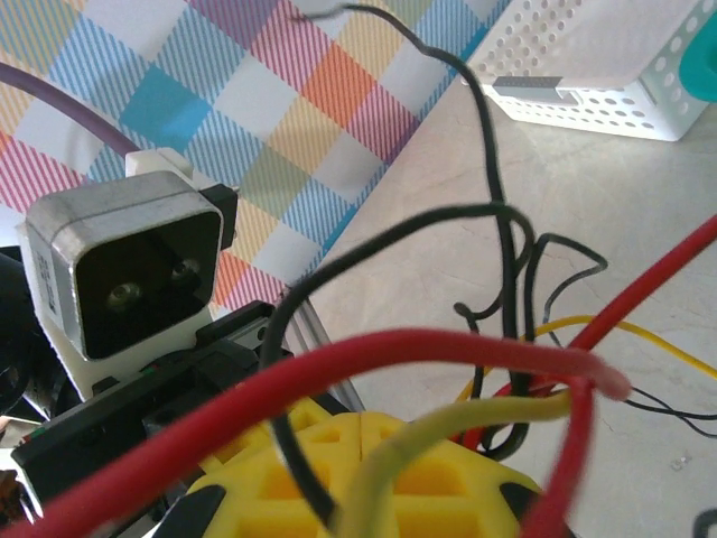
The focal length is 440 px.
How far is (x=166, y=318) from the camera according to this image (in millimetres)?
135

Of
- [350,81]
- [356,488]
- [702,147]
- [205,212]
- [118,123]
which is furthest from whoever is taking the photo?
[350,81]

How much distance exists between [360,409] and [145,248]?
38.5cm

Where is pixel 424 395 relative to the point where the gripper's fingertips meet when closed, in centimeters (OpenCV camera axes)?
(6.4, 8.0, 31.3)

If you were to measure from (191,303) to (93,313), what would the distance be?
0.031m

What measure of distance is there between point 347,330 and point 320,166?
0.913ft

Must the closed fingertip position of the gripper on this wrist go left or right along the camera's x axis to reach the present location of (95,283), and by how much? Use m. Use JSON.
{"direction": "left", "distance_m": 0.064}

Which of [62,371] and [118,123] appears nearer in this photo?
[62,371]

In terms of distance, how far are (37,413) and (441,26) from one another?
69.9 centimetres

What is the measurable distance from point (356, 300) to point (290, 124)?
0.933 ft

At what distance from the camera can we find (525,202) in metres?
0.420

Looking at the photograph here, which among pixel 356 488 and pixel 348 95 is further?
pixel 348 95

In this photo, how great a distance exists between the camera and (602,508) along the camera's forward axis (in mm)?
259

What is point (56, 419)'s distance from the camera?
127 mm

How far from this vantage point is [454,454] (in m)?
0.072

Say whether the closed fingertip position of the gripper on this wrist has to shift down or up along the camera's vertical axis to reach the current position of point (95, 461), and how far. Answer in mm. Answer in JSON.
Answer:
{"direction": "down", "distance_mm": 19}

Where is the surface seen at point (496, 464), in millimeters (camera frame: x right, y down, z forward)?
(23, 31, 69)

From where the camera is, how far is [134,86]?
0.565m

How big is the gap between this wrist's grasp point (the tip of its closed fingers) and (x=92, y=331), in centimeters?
7.7

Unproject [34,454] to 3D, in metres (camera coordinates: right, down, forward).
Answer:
(-0.083, 0.048, 0.114)

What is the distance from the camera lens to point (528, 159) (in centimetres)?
44.3

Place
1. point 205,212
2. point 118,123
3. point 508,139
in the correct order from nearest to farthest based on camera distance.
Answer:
1. point 205,212
2. point 508,139
3. point 118,123

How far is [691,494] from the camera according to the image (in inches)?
9.13

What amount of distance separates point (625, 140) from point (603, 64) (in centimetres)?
10.5

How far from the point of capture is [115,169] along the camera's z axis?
0.596m

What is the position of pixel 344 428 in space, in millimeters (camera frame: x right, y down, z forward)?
(-2, 30, 83)

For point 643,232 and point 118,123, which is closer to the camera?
point 643,232
